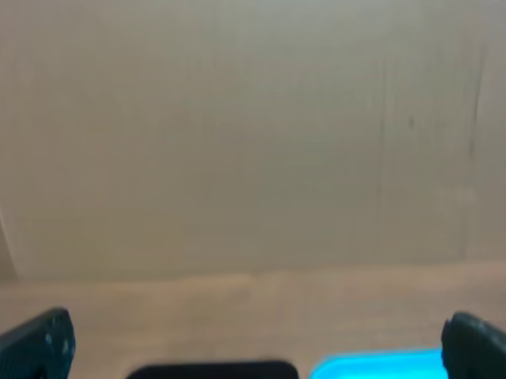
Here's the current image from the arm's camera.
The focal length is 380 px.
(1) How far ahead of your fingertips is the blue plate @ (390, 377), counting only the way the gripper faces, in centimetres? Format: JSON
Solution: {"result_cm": 22.2}
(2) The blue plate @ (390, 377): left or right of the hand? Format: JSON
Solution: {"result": "right"}
